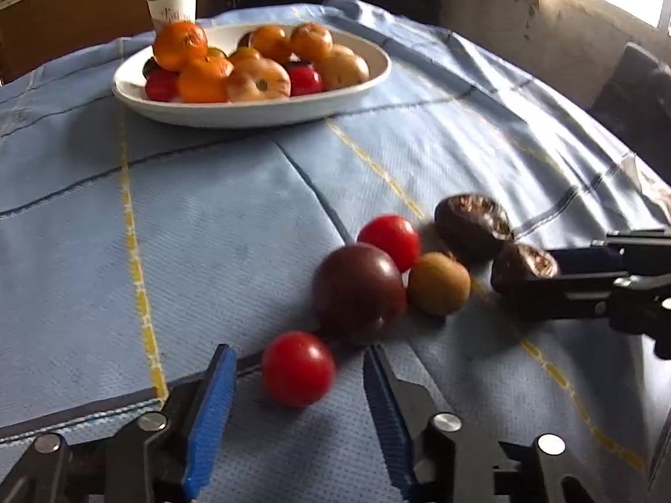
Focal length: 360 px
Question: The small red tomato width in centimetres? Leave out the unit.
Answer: 2.7

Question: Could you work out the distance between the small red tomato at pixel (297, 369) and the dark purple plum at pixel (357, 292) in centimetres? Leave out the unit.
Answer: 3.4

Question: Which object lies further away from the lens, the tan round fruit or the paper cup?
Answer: paper cup

